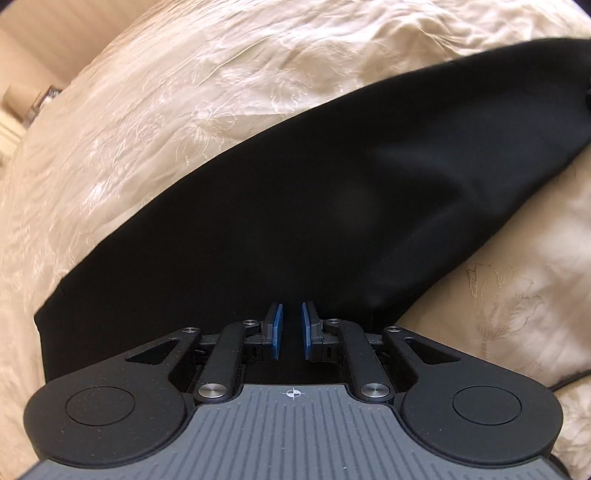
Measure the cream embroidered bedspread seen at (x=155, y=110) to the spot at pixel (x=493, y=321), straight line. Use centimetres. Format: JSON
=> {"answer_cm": 40.5}
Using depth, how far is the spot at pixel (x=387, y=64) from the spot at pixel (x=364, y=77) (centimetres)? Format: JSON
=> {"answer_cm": 2.9}
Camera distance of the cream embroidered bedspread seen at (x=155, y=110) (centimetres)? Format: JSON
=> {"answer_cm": 29.7}
